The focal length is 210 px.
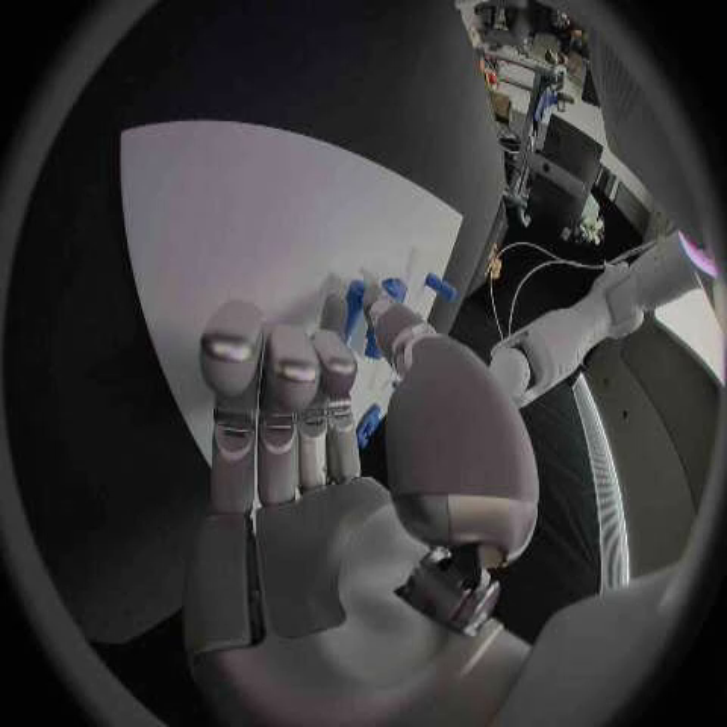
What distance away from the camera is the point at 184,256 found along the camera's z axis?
0.06 meters

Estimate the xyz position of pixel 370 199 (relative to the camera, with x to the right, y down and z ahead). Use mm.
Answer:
(9, -92, 125)

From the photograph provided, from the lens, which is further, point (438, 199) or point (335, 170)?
point (438, 199)

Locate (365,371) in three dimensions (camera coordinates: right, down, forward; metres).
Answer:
(0.010, 0.009, 0.260)

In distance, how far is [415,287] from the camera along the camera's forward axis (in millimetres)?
252

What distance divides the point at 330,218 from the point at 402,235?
8.9 centimetres

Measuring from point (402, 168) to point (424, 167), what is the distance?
0.04 metres

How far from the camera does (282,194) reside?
8.2cm

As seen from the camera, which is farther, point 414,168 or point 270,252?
point 414,168

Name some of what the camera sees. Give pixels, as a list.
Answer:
- pin [358,311]

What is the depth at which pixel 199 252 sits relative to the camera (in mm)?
66

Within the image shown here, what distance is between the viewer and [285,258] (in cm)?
10.2

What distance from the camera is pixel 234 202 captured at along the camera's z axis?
2.65 inches

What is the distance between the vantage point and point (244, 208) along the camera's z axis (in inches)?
2.85

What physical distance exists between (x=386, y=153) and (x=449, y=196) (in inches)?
5.71

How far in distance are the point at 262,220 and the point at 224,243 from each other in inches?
0.79

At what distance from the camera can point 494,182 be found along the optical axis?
1.095ft

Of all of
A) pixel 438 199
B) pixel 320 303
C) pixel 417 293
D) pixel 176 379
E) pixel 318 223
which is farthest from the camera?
pixel 417 293
